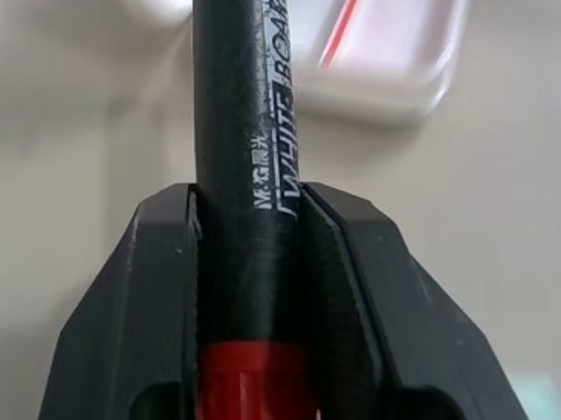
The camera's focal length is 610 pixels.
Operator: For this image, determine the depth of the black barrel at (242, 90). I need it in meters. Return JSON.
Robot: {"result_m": 0.099}
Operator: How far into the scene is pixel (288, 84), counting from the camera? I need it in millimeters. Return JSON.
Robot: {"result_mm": 104}
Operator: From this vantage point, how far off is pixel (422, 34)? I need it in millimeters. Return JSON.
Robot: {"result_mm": 224}
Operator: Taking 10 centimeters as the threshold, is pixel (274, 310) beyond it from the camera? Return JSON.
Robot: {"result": false}
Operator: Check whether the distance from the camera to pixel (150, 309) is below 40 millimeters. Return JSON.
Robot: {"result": false}
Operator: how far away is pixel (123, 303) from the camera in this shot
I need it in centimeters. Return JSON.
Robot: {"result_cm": 6.4}
